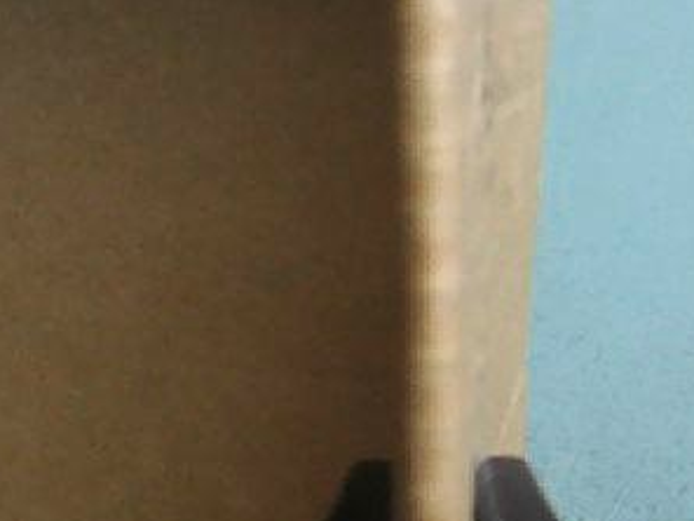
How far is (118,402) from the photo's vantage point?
190 millimetres

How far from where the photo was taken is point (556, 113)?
0.474m

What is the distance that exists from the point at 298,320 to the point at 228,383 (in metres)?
0.016

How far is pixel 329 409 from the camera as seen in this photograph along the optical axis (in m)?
0.182

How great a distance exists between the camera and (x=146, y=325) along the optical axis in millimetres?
186

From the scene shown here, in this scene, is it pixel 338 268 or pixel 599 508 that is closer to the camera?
pixel 338 268

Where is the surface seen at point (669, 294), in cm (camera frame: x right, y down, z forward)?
(12.6, 1.3, 44.6)

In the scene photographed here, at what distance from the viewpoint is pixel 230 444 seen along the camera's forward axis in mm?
187

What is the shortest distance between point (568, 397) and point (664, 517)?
0.054m

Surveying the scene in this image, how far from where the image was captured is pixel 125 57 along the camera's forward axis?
0.586 feet

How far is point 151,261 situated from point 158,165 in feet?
0.050

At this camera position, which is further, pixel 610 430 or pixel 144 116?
pixel 610 430

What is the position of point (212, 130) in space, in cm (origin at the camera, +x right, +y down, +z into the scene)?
(-2.0, -2.0, 17.8)

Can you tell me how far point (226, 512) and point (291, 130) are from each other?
0.063 metres

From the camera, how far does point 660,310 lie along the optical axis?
44.3 cm

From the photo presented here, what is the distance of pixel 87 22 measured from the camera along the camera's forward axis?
17.9cm

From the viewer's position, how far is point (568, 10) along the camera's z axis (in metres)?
0.495

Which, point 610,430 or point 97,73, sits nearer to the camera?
point 97,73

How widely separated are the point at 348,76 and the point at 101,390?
6.5 cm

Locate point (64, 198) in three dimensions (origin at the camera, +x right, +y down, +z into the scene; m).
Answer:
(-0.044, -0.010, 0.185)

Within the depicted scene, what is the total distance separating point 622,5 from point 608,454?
20.0cm
